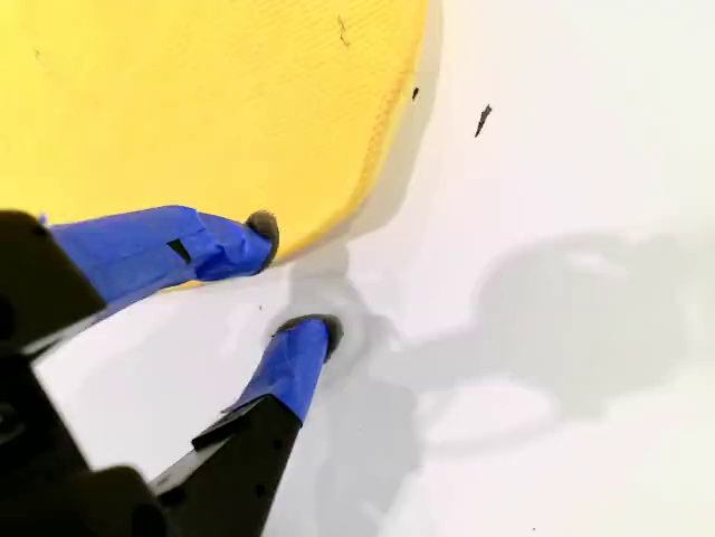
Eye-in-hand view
Input: Estimate the real-world distance between point (603, 518) and point (578, 35).
Output: It's about 129 millimeters.
Input: From this vantage point, how far off is point (559, 138)?
Output: Maybe 135 millimeters.
Input: How far is point (559, 138) located from point (603, 283)?
Output: It's about 40 millimeters.
Input: Along the viewing direction, how far away is point (543, 175)?
Output: Around 137 millimeters.
Input: Let me know the depth of point (578, 35).
Output: The depth is 131 millimeters.
